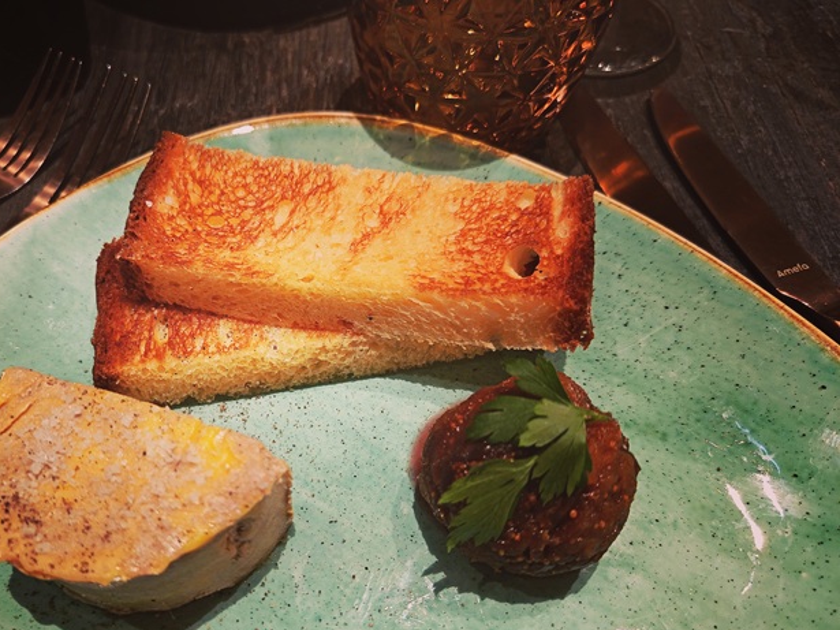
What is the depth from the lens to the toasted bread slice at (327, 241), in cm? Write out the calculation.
Edge pixels: (125, 220), (594, 271)
Real span across the line of sight ≈ 12.0 cm
Apparent span = √((594 - 125)² + (271 - 220)²) = 472 px
Focal length ≈ 680 px
Depth = focal length × real span / apparent span = 680 × 12.0 / 472 = 17.3 cm
